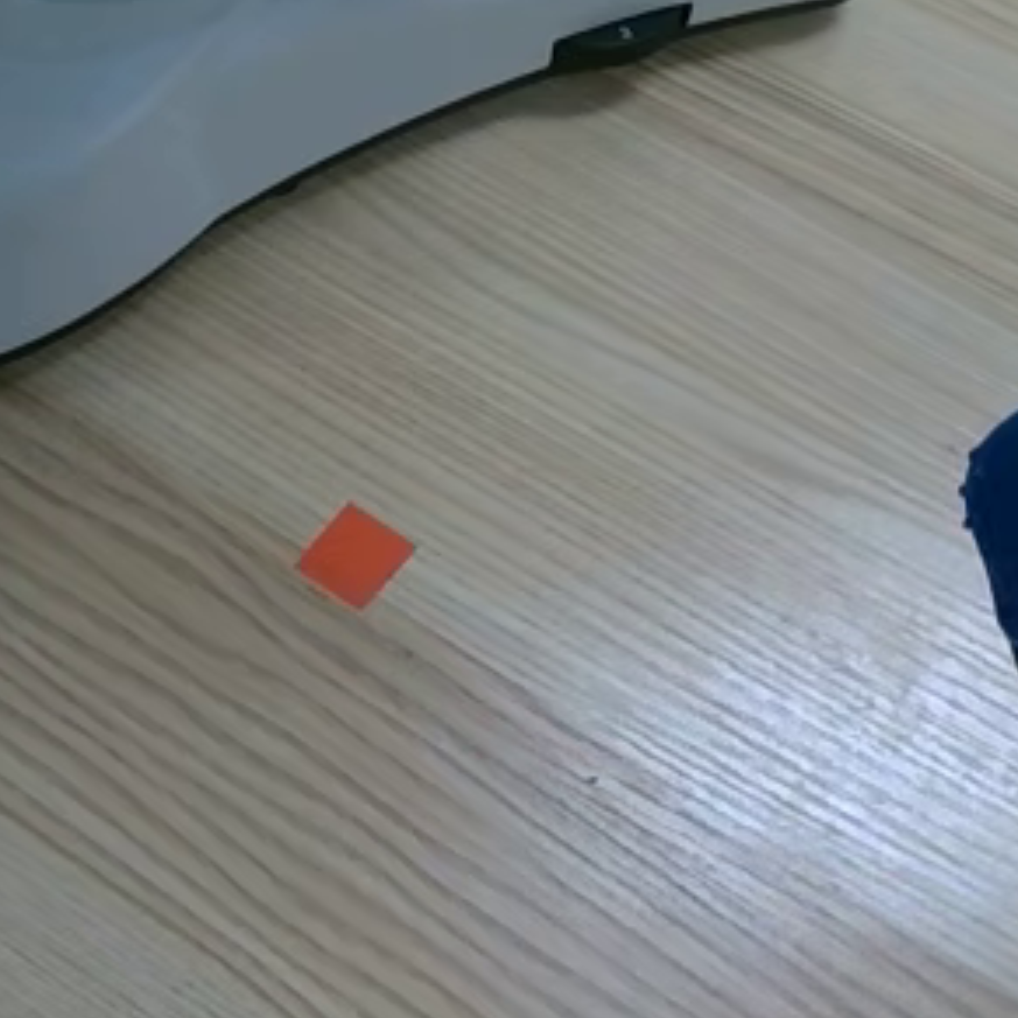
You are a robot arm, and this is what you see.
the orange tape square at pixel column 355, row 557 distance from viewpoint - 305 mm
